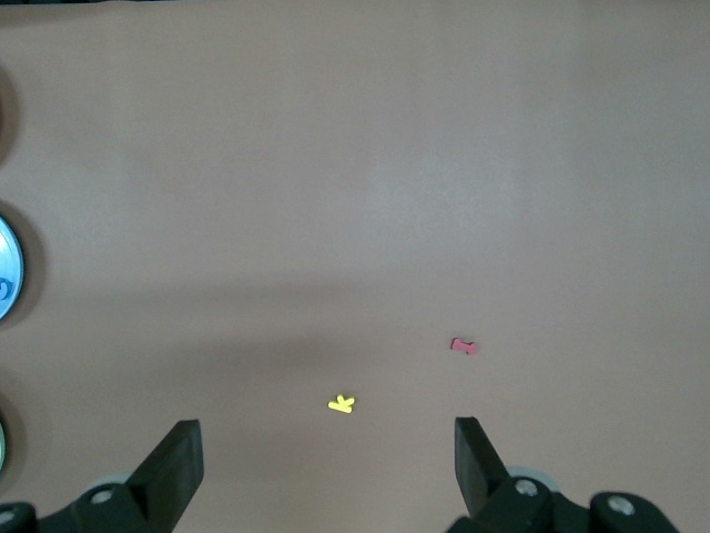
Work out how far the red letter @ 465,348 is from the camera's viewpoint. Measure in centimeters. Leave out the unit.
59.5
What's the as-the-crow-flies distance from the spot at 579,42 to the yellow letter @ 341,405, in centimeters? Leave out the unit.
58.7
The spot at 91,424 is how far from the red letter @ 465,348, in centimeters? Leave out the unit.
55.4
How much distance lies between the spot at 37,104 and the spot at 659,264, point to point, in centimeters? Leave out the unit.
88.5
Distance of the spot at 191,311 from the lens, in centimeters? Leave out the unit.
60.6
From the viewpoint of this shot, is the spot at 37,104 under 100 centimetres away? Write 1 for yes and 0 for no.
1
